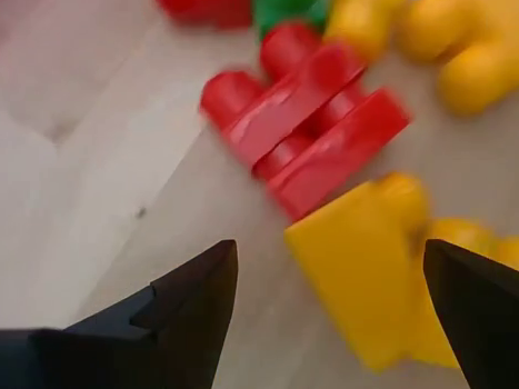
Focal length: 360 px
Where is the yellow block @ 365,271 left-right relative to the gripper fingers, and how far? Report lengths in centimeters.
1.5 centimeters right

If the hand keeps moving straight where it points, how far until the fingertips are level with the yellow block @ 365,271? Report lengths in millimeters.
17 millimeters

